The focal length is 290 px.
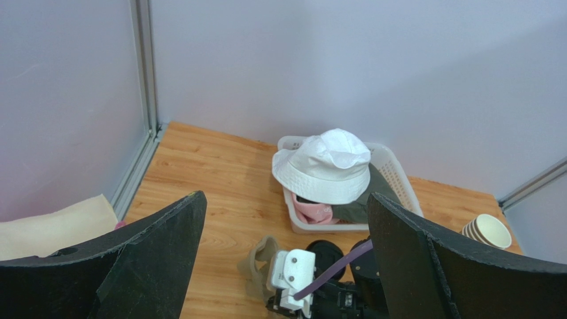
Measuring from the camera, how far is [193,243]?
131 mm

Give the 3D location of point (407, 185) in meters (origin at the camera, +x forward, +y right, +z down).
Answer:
(0.760, 0.317, 0.061)

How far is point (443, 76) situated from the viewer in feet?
2.198

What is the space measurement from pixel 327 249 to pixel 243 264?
175 mm

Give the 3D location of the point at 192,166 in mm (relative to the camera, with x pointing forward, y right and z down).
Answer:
(740, -244, 11)

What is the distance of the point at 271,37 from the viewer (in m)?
0.620

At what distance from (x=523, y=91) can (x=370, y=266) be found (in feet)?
2.252

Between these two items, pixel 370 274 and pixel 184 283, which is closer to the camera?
pixel 184 283

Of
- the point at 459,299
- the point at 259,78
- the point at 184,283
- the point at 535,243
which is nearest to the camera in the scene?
the point at 459,299

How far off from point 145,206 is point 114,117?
0.665 feet

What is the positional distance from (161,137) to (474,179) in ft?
3.265

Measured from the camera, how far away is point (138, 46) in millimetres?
627

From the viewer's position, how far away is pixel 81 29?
1.410 ft

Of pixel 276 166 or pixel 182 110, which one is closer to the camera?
pixel 276 166

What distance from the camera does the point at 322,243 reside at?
1.921ft

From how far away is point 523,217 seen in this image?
3.140ft

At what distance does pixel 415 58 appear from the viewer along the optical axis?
2.094 feet
